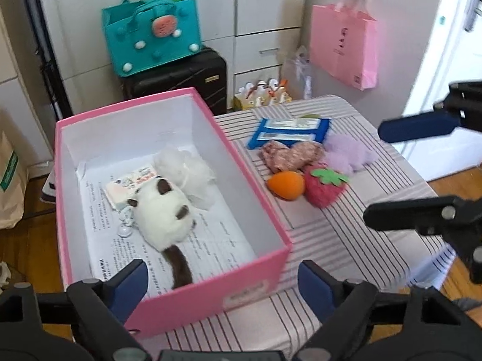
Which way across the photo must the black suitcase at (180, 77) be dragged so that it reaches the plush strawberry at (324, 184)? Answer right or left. right
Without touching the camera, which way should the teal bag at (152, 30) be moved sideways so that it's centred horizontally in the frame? right
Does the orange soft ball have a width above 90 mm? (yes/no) no
